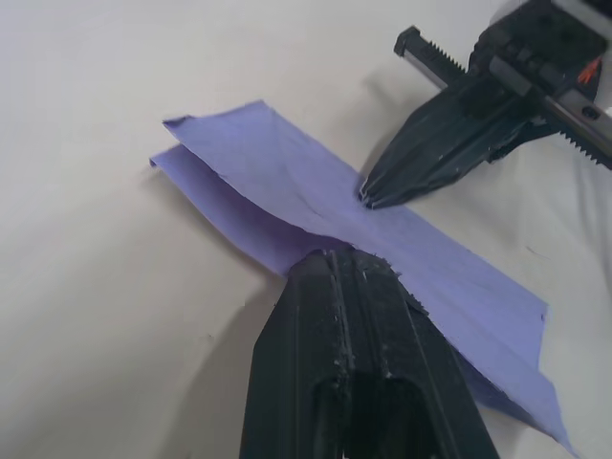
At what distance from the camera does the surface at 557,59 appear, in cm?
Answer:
about 14 cm
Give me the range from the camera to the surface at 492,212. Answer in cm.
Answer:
about 18 cm
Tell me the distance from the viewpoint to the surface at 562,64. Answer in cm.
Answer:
about 14 cm
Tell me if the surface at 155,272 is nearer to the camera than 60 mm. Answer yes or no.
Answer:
no
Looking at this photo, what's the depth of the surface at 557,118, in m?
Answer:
about 0.15 m
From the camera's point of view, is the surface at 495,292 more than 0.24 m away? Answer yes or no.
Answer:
no
